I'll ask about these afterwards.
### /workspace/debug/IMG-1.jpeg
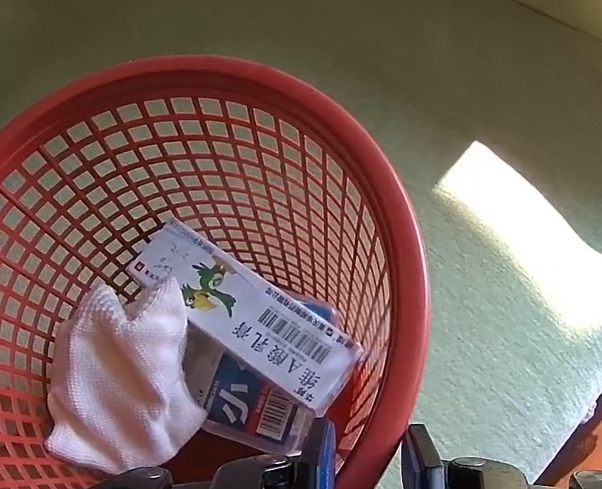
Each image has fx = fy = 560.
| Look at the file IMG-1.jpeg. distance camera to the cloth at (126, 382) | 0.208 m. |
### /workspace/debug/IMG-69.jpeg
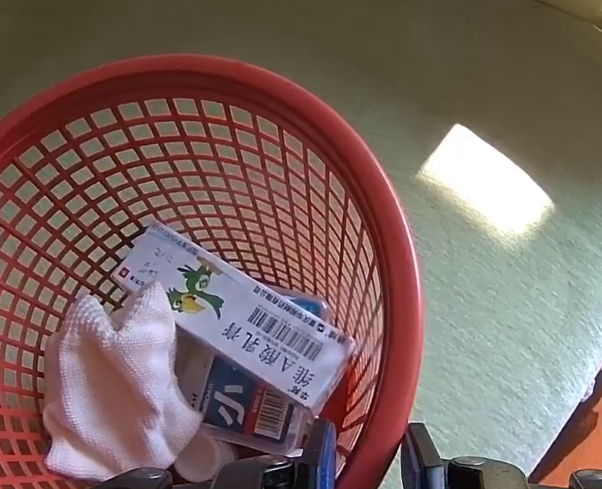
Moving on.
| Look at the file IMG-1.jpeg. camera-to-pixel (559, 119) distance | 0.386 m. |
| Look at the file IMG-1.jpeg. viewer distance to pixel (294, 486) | 0.090 m. |
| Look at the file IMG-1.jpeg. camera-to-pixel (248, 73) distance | 0.162 m. |
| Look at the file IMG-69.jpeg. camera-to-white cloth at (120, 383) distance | 0.207 m. |
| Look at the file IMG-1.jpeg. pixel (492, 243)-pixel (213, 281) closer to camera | Pixel (213, 281). |
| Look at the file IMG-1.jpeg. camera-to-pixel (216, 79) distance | 0.167 m. |
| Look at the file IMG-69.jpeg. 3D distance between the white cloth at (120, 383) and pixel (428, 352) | 0.188 m. |
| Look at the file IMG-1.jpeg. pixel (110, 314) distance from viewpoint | 0.207 m. |
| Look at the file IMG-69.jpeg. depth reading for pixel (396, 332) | 0.124 m. |
